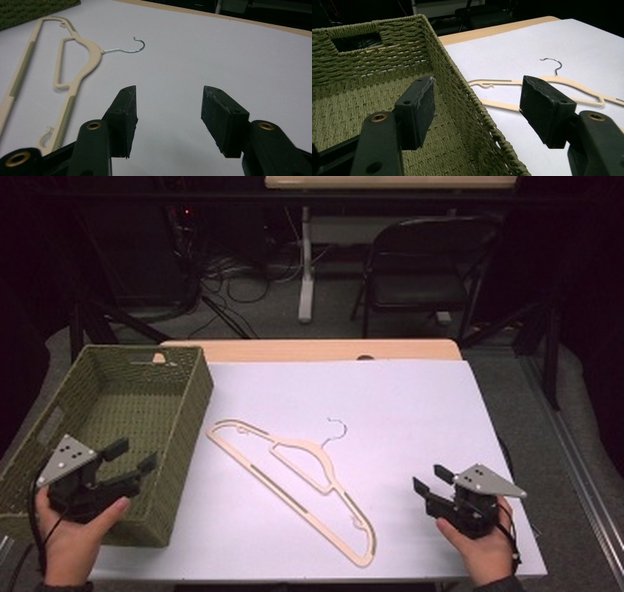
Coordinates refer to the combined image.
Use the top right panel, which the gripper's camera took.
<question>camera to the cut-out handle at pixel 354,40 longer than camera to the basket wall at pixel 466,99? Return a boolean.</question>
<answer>True</answer>
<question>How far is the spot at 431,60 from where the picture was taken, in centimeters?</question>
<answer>35.1 cm from the camera.</answer>
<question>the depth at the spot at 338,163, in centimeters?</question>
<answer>6.0 cm or so.</answer>
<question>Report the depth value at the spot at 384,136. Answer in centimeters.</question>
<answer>It's about 6.1 cm away.</answer>
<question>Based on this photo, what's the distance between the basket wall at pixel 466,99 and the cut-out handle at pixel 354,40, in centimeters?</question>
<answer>My estimate is 180.5 cm.</answer>
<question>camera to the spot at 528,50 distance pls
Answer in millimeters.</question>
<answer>Depth: 459 mm.</answer>
